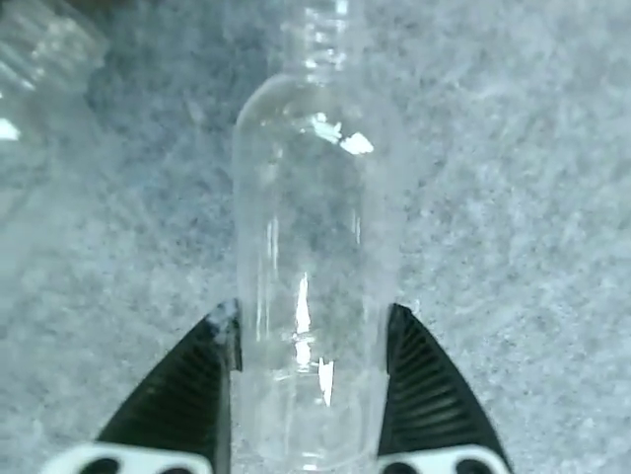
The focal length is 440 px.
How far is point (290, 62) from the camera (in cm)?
11.4
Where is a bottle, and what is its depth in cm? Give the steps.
Position in the image: (318, 162)
Edge pixels: (237, 235), (399, 235)
Apparent span = 399 - 237 = 162 px
Actual span ≈ 4.7 cm
Depth = focal length * actual span / apparent span = 440 * 4.7 / 162 = 12.8 cm
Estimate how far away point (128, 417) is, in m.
0.081
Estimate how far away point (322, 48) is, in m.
0.114
